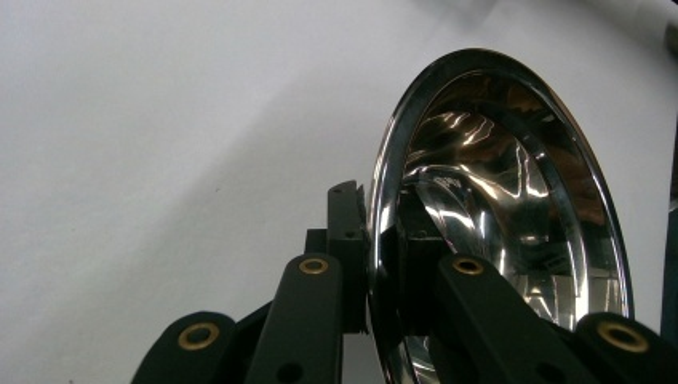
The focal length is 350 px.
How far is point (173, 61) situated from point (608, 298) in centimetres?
22.1

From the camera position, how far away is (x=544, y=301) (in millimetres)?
162

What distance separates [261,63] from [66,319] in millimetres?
131

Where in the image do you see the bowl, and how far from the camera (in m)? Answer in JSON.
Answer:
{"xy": [512, 199], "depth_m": 0.171}

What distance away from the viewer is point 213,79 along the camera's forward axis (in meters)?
0.16

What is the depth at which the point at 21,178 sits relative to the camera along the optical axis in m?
0.12

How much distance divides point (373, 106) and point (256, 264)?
101 millimetres

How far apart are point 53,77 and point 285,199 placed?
0.10m

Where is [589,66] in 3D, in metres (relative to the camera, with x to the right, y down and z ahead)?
(0.189, -0.095, 0.260)

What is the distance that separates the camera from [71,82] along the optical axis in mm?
140

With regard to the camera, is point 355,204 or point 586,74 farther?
point 586,74

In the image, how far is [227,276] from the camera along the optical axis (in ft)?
0.44

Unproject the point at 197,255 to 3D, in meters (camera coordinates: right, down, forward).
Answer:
(-0.054, 0.024, 0.133)

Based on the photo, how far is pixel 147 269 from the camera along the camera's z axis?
0.414 ft

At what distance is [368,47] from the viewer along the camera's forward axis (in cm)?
19.7

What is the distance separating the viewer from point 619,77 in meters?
0.27

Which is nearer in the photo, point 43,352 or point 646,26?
point 43,352

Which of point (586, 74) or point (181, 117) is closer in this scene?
point (181, 117)
